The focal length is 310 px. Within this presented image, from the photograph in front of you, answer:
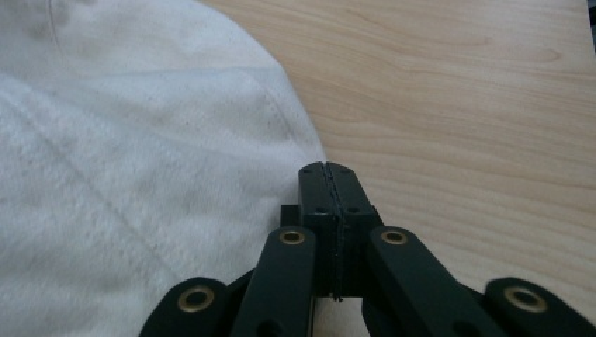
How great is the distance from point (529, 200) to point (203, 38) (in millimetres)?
201

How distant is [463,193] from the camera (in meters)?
0.151

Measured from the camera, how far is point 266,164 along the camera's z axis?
14.2 cm

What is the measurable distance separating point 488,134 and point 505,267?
2.88 inches

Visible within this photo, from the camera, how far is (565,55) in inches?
7.73

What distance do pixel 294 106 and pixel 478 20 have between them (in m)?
0.157

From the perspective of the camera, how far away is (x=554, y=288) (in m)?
0.128

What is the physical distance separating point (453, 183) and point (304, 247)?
116 millimetres

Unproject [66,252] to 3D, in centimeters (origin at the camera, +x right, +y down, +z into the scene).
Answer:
(-7.4, 2.7, 9.7)

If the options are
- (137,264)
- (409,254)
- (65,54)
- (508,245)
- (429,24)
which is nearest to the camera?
(409,254)

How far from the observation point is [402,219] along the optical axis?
0.474 feet

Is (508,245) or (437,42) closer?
(508,245)

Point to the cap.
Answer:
(127, 162)

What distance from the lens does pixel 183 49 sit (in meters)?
0.188

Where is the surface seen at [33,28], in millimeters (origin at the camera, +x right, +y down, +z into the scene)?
(-163, -86, 187)

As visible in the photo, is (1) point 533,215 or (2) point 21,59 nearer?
(1) point 533,215

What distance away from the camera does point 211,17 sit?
19.2cm

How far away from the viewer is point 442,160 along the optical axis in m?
0.160
